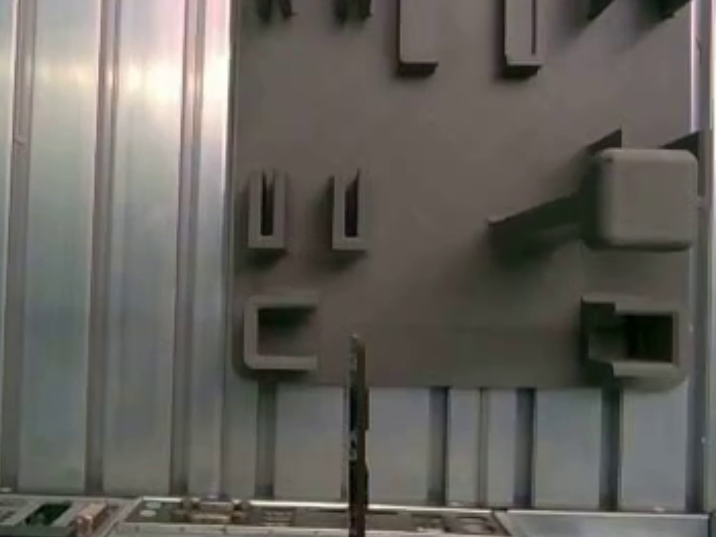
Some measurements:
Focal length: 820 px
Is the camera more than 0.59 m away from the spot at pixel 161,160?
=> Nope
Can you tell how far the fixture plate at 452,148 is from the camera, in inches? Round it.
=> I'd estimate 15 in.
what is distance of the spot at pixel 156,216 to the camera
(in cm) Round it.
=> Roughly 37 cm from the viewpoint.
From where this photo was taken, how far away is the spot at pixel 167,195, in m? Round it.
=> 0.37 m.
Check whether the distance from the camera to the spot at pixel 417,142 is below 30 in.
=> Yep
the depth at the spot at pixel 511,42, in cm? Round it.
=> 37 cm, roughly.
